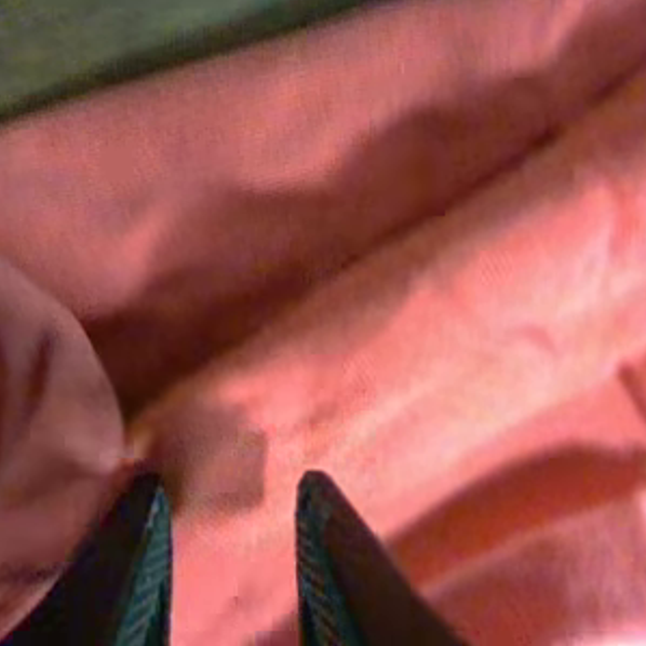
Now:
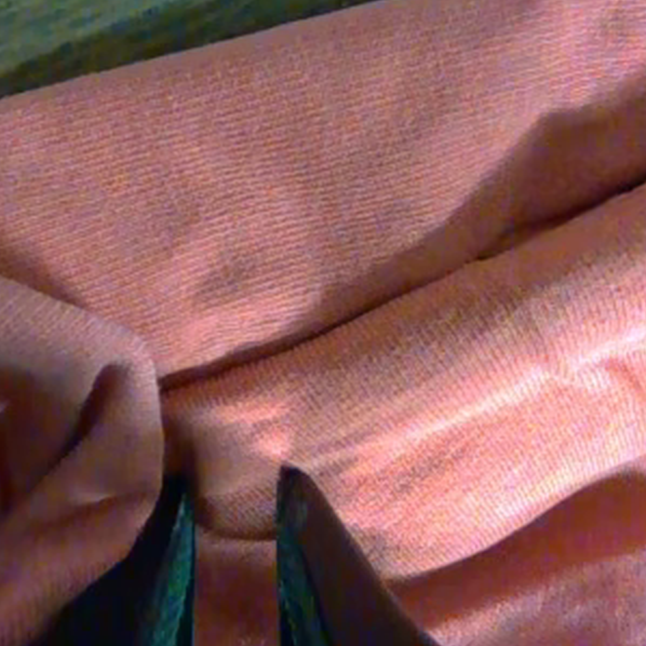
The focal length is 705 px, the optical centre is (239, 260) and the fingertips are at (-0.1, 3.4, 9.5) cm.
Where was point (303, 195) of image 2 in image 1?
[229, 182]
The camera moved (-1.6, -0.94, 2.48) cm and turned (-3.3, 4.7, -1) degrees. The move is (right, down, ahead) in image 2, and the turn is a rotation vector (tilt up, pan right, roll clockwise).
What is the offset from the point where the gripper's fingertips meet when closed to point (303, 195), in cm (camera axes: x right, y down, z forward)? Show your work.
Match in image 1: (229, 182)
Lens distortion: small
Without the rotation = (229, 182) rotated by (3.3, -4.7, 1) degrees = (172, 139)
Disparity in x = 172 - 303 = -131 px
Pixels from centre = 172 - 239 = -67 px
Depth = (focal length · move right - pixels from centre · move ahead) / disparity = (705 · (-1.6) - (-67) · 2.48) / (-131) = (-1128 - (-166.16)) / (-131) = -961.84 / (-131) = 7.3 cm
Right of the camera = (x - centre x) · depth / focal length = (303 - 239) · 7.3 / 705 = 0.7 cm
Down from the camera = (y - centre y) · depth / focal length = (195 - 260) · 7.3 / 705 = -0.7 cm
Offset = (right, down, depth) - fingertips = (0.7, -0.7, 7.3) - (-0.1, 3.4, 9.5) = (0.8, -4.1, -2.2) cm
Would the fingertips close on that exact spot? no
